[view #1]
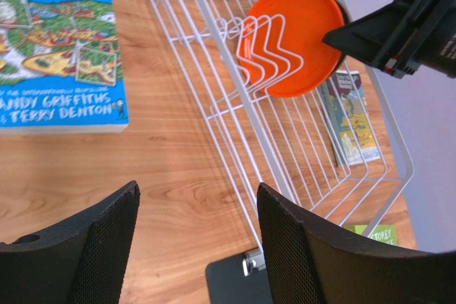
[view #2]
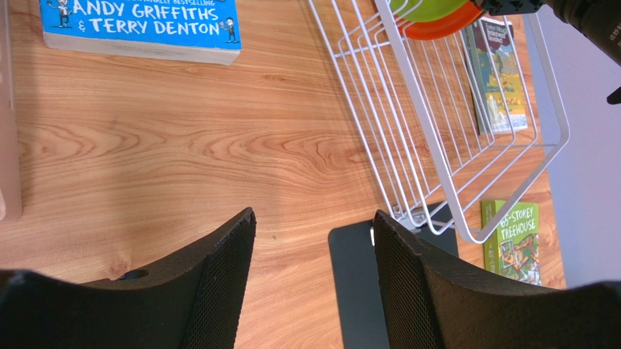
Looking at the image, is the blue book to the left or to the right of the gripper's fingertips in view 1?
left
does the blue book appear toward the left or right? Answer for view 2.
left
